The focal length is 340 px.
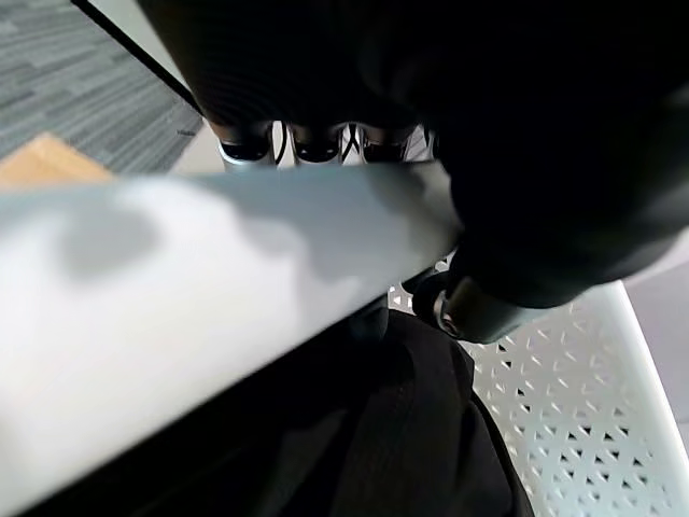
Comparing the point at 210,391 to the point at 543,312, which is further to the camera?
the point at 543,312

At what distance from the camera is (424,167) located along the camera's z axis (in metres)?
0.101

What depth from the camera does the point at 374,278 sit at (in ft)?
0.277

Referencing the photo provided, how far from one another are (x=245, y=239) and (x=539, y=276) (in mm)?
63

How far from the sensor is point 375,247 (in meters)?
0.083

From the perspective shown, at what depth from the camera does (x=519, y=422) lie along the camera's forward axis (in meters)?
0.243

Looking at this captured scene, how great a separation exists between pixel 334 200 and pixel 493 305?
0.049m

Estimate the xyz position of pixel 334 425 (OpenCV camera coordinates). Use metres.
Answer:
(-0.005, 0.041, 0.094)

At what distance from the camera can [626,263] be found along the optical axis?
0.067 m

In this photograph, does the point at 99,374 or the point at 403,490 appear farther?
the point at 403,490

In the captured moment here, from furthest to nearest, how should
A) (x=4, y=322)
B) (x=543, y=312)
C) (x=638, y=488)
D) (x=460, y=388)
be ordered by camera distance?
(x=638, y=488)
(x=460, y=388)
(x=543, y=312)
(x=4, y=322)

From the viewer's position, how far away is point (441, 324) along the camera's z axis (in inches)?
4.23

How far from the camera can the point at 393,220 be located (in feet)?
0.286

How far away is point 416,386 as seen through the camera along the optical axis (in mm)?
106

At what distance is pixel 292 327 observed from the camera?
0.238ft

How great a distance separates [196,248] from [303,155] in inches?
2.20

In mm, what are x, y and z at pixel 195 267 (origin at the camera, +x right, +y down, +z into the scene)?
(-28, -2, 60)

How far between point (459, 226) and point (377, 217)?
3.2 cm

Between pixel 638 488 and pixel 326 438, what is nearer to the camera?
pixel 326 438

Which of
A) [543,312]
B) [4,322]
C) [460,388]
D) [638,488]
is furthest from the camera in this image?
[638,488]

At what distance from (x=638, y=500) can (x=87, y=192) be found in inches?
12.11

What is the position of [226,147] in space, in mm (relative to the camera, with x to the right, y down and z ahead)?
(-36, -38, 97)
